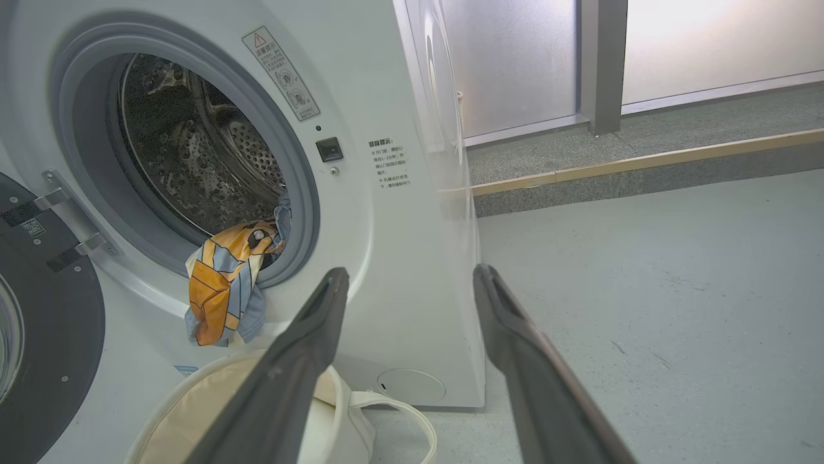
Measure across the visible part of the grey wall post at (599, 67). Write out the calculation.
Actual size ≈ 14.1 cm
Opposite edges: (579, 67), (623, 67)
Size in pixels = 623 − 579 = 44 px
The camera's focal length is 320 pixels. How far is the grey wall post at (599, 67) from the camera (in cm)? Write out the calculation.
Distance from the camera = focal length × actual size / size in pixels = 320 × 14.1 / 44 = 102.5 cm
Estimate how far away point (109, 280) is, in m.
0.476
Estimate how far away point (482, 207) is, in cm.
103.7
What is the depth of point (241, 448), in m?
0.053
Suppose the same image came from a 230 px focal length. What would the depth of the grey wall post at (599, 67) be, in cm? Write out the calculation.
Distance from the camera = focal length × actual size / size in pixels = 230 × 14.1 / 44 = 73.7 cm
